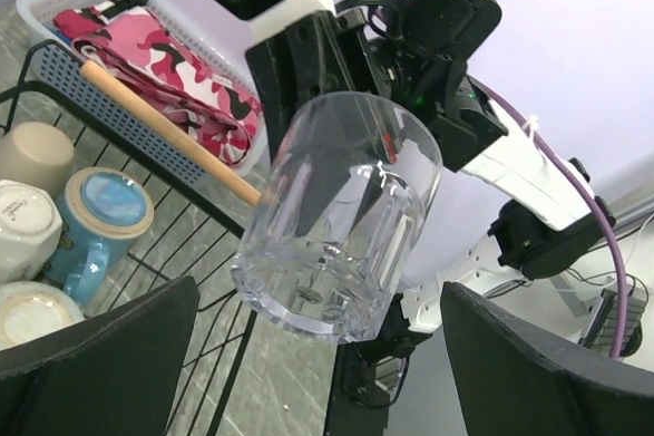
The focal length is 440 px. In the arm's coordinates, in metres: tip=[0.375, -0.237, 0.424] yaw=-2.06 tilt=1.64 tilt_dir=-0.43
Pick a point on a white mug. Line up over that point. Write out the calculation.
White mug: pixel (20, 220)
Spot straight below the gripper: below the picture
Gap right in the picture ~ -0.114 m
Gap up in the picture ~ 0.166 m
Picture right, in the arm's axes = (cos(yaw), sin(yaw)) = (cos(-2.06), sin(-2.06)) = (-0.470, -0.883)
Picture up, in the arm's axes = (-sin(yaw), cos(yaw)) = (0.883, -0.470)
Move = gap right * picture right + gap up * picture up = -0.114 * (-0.470, -0.883) + 0.166 * (0.883, -0.470) = (0.200, 0.023) m
Target = tip + move = (0.375, -0.237) + (0.200, 0.023) = (0.575, -0.214) m
Distance to move = sqrt(0.200**2 + 0.023**2) = 0.201 m
Lined up already (within 0.02 m)? 0.201 >= 0.02, so no
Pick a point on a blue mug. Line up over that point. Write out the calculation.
Blue mug: pixel (105, 206)
Spot straight below the gripper: below the picture
Gap right in the picture ~ -0.064 m
Gap up in the picture ~ 0.218 m
Picture right, in the arm's axes = (cos(yaw), sin(yaw)) = (cos(-2.06), sin(-2.06)) = (-0.470, -0.883)
Picture up, in the arm's axes = (-sin(yaw), cos(yaw)) = (0.883, -0.470)
Move = gap right * picture right + gap up * picture up = -0.064 * (-0.470, -0.883) + 0.218 * (0.883, -0.470) = (0.223, -0.046) m
Target = tip + move = (0.375, -0.237) + (0.223, -0.046) = (0.598, -0.283) m
Distance to move = sqrt(0.223**2 + (-0.046)**2) = 0.228 m
Lined up already (within 0.02 m)? 0.228 >= 0.02, so no
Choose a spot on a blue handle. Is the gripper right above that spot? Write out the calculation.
Blue handle: pixel (83, 283)
Spot straight below the gripper: below the picture
Gap right in the picture ~ -0.047 m
Gap up in the picture ~ 0.154 m
Picture right, in the arm's axes = (cos(yaw), sin(yaw)) = (cos(-2.06), sin(-2.06)) = (-0.470, -0.883)
Picture up, in the arm's axes = (-sin(yaw), cos(yaw)) = (0.883, -0.470)
Move = gap right * picture right + gap up * picture up = -0.047 * (-0.470, -0.883) + 0.154 * (0.883, -0.470) = (0.158, -0.031) m
Target = tip + move = (0.375, -0.237) + (0.158, -0.031) = (0.533, -0.268) m
Distance to move = sqrt(0.158**2 + (-0.031)**2) = 0.161 m
Lined up (within 0.02 m)? 0.161 >= 0.02, so no
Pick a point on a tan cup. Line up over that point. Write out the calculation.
Tan cup: pixel (36, 155)
Spot straight below the gripper: below the picture
Gap right in the picture ~ -0.136 m
Gap up in the picture ~ 0.241 m
Picture right, in the arm's axes = (cos(yaw), sin(yaw)) = (cos(-2.06), sin(-2.06)) = (-0.470, -0.883)
Picture up, in the arm's axes = (-sin(yaw), cos(yaw)) = (0.883, -0.470)
Move = gap right * picture right + gap up * picture up = -0.136 * (-0.470, -0.883) + 0.241 * (0.883, -0.470) = (0.277, 0.007) m
Target = tip + move = (0.375, -0.237) + (0.277, 0.007) = (0.652, -0.230) m
Distance to move = sqrt(0.277**2 + 0.007**2) = 0.277 m
Lined up already (within 0.02 m)? 0.277 >= 0.02, so no
